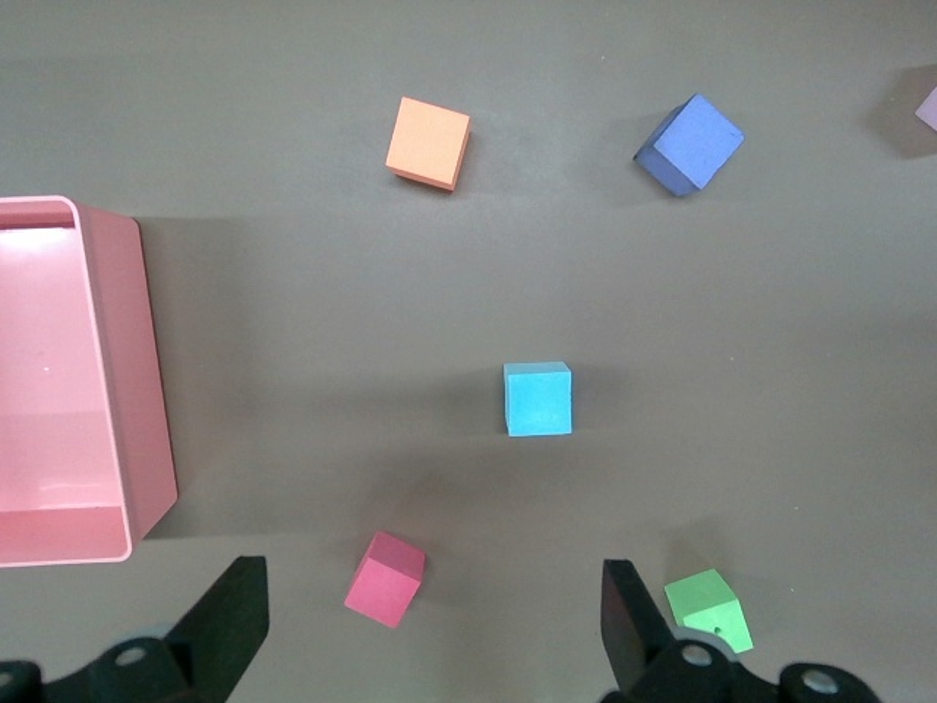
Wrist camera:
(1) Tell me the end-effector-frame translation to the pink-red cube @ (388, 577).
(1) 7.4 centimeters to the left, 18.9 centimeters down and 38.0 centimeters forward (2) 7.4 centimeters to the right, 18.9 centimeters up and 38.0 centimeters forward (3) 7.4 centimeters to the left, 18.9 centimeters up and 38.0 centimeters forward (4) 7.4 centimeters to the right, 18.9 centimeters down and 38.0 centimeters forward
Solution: 1
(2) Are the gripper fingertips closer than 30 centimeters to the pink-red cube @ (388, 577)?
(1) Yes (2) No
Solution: 2
